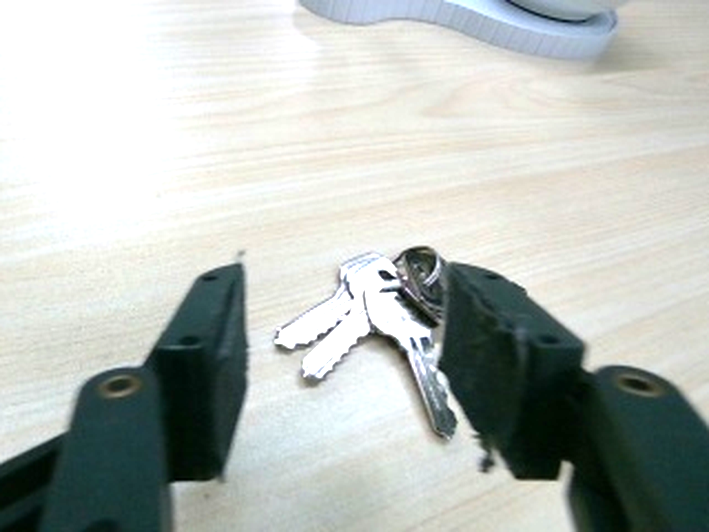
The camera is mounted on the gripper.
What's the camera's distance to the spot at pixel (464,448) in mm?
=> 141
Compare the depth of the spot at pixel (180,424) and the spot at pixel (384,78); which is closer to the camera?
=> spot at pixel (180,424)
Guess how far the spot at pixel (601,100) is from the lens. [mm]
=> 319
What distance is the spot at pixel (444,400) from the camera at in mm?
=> 147
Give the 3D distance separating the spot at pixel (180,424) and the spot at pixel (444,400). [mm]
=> 95
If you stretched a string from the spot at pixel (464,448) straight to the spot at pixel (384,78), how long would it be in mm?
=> 203
